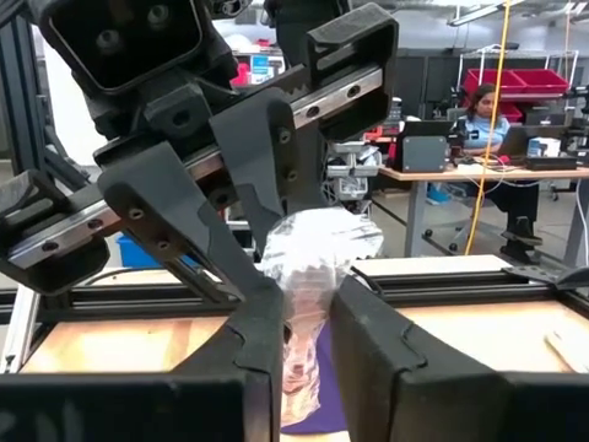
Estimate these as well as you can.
**Find the depth of the person @ 482,111.
1. 0.44 meters 2. 1.63 meters 3. 0.85 meters 4. 3.11 meters**
4.

**Depth of pixel 134,359 from the viewer?
1. 0.45 meters 2. 0.30 meters**
1.

**Please give distance of the person @ 482,111 from pixel 415,138.
1. 1.34 meters 2. 0.34 meters 3. 0.17 meters 4. 0.67 meters**
1.

